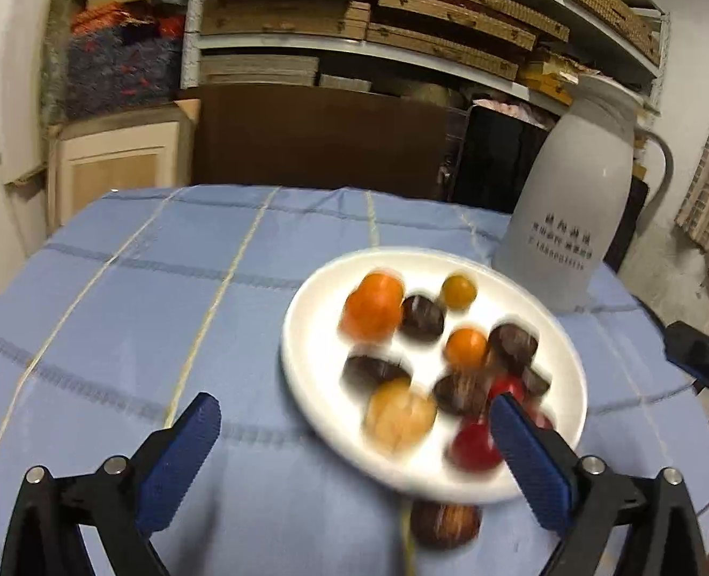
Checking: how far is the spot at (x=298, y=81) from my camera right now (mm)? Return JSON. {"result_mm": 918}
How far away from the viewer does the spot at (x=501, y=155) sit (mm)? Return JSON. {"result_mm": 997}
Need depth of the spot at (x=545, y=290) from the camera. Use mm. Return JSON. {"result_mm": 355}
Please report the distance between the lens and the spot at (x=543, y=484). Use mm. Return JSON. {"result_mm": 65}
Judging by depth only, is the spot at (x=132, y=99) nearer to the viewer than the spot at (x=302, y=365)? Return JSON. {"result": false}
